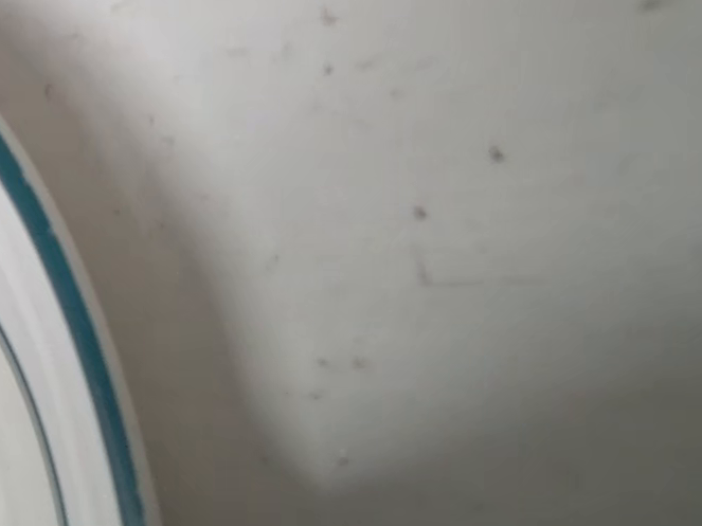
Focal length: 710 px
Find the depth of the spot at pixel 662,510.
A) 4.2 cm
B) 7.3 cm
B)
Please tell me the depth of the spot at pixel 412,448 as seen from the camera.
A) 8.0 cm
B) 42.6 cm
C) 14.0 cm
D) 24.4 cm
A)
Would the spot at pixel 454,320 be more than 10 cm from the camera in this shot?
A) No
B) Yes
A)
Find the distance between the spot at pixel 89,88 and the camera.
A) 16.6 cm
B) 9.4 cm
B)
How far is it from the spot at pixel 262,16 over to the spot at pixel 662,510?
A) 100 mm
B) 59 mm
B)
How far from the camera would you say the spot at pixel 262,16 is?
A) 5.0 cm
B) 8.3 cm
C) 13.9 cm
B)
